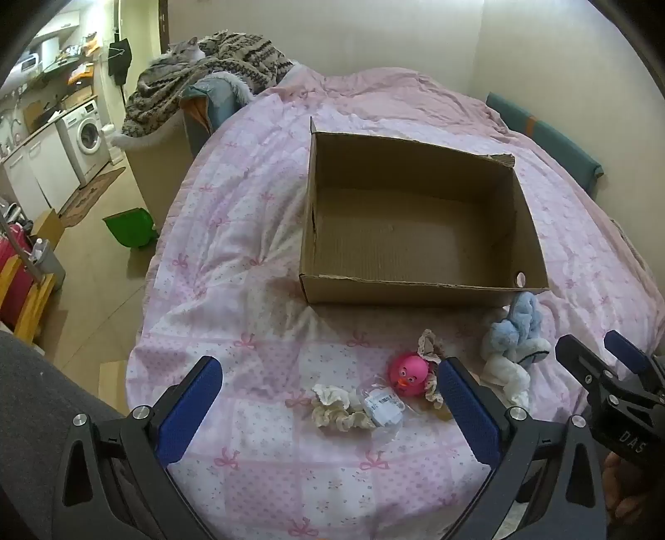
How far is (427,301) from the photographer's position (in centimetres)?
26.9

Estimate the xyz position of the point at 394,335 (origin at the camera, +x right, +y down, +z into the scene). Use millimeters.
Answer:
(73, 60, 277)

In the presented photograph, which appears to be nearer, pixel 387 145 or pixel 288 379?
pixel 288 379

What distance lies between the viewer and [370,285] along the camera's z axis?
0.226 meters

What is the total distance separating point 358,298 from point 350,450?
15.4 cm

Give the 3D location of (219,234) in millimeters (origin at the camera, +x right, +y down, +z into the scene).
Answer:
(-162, -71, 349)

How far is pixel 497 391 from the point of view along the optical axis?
0.735 ft

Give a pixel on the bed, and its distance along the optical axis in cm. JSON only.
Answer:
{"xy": [258, 233], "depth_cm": 36.1}

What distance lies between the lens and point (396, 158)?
29.8 cm

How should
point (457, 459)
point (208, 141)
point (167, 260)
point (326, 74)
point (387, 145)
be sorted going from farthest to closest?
point (326, 74)
point (208, 141)
point (167, 260)
point (387, 145)
point (457, 459)

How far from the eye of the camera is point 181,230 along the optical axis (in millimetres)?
332

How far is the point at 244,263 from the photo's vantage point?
0.330 metres

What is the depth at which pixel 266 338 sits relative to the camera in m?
0.262

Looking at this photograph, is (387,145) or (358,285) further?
(387,145)

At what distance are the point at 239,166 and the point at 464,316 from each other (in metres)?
0.444

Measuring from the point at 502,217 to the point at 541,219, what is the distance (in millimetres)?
304

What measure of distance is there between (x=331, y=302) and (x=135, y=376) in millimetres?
247

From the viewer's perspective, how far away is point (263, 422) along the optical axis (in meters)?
0.206
